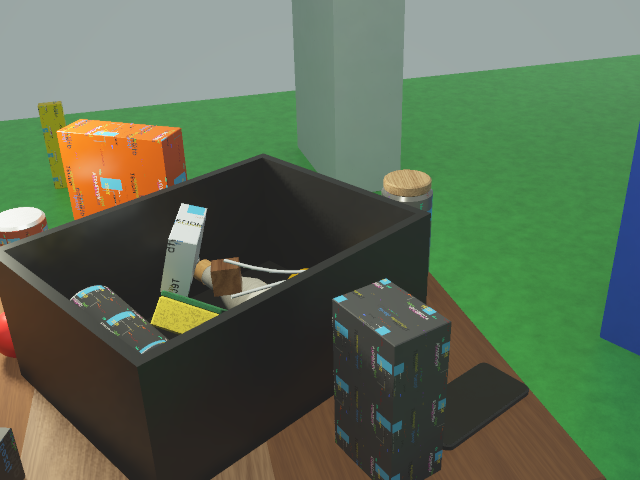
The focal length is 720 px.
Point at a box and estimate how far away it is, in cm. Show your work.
Pixel: (183, 249)
Edges: (167, 246), (198, 252)
Size in pixels = sqrt((198 - 167)**2 + (252 - 246)**2) = 32 px
Physical size ~ 3.5 cm
Distance = focal length * physical size / size in pixels = 720 * 3.5 / 32 = 78.8 cm
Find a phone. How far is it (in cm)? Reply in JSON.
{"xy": [478, 402], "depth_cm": 79.2}
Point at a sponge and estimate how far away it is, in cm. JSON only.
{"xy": [181, 313], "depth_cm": 73.4}
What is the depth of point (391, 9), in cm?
325.2
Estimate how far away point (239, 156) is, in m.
4.14
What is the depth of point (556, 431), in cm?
76.1
